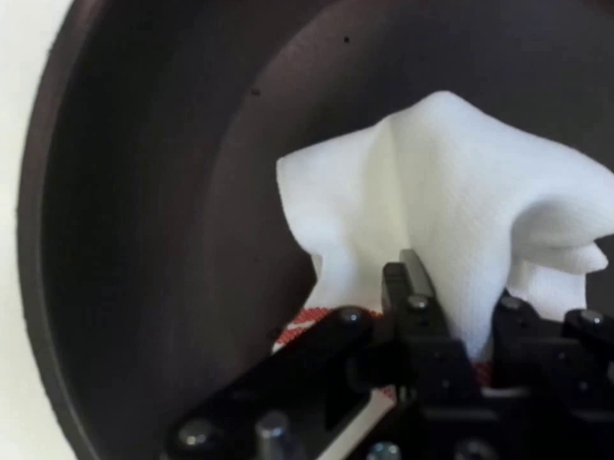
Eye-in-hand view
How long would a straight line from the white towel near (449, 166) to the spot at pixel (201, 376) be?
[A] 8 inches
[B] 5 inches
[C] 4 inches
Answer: [B]
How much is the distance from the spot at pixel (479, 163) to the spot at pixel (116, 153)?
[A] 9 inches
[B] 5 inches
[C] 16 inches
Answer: [B]
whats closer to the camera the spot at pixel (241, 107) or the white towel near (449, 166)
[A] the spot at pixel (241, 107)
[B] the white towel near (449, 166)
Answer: [B]
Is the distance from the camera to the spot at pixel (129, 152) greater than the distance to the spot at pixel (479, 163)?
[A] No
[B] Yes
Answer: [B]
